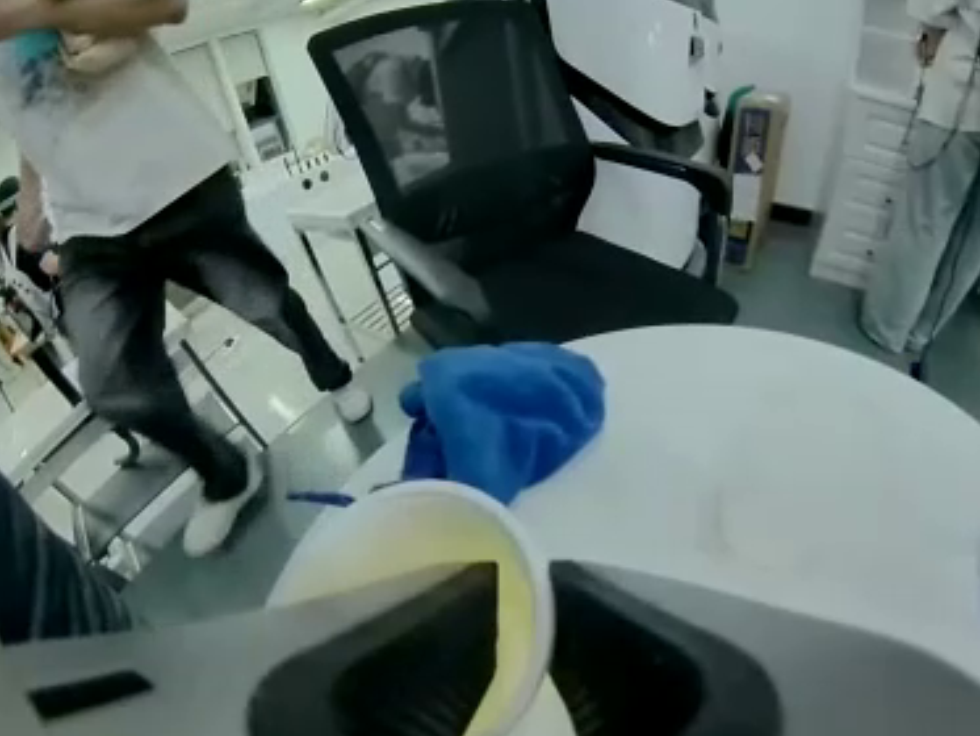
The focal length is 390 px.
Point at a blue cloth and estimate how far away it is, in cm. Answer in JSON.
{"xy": [508, 414], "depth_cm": 22.0}
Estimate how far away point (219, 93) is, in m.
3.95
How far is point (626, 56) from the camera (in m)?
0.70
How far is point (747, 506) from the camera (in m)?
0.19
